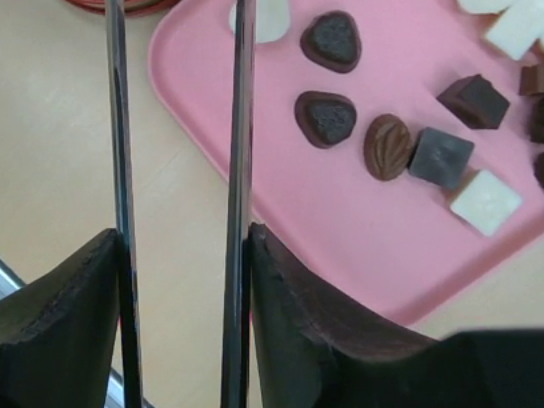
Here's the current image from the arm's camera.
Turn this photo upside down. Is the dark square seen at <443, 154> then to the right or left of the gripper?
left
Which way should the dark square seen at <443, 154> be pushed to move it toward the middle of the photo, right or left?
left
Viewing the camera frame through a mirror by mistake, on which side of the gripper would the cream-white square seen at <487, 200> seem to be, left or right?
left
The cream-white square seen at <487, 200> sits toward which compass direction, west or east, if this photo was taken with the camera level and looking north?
east
